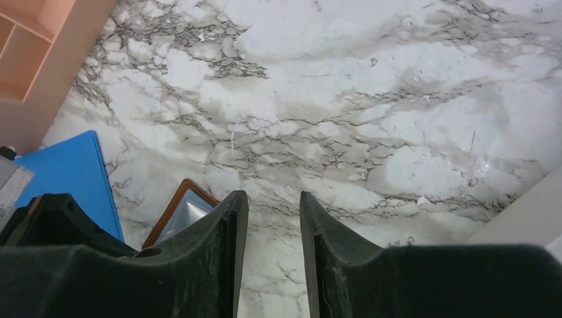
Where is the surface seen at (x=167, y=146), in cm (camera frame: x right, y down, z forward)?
(-13.2, -1.6, 33.0)

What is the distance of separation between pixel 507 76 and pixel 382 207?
0.150 m

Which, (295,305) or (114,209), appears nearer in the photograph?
(295,305)

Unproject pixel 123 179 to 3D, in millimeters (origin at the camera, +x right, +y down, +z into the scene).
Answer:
(-194, 23, 348)

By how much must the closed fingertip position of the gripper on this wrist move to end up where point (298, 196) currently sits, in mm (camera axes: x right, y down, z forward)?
(21, 17, 139)

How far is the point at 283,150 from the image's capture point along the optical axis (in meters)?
0.291

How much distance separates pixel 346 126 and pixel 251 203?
124 mm

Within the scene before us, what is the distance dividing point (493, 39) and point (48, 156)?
50.7cm

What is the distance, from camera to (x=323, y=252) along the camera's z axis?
0.242 feet

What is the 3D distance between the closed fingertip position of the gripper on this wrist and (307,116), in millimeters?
150

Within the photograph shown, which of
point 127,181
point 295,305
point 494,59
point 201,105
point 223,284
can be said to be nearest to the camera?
point 223,284

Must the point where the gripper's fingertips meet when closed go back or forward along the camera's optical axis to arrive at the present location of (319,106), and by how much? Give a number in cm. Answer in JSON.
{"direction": "forward", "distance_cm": 13.0}

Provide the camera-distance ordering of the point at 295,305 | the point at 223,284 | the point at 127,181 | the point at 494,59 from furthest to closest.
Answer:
the point at 127,181, the point at 295,305, the point at 494,59, the point at 223,284

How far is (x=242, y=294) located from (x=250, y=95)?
21.3cm

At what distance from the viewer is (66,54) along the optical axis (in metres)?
0.336

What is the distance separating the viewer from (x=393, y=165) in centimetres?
26.2

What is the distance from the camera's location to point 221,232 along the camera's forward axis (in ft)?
0.300

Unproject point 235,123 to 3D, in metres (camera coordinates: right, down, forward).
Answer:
(-0.050, -0.039, 0.305)

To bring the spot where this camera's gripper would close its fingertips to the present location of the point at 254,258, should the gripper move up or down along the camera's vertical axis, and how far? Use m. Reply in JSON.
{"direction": "down", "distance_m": 0.084}

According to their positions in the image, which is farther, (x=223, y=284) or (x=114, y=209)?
(x=114, y=209)

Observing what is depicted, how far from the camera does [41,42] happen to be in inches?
13.00

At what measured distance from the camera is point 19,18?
314 millimetres

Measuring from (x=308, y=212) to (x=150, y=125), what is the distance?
28.6 centimetres

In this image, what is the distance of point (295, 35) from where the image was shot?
0.284 metres

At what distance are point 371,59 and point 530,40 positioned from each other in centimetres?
12.4

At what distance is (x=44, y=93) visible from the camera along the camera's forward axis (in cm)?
34.6

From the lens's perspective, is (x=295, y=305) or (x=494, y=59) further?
(x=295, y=305)
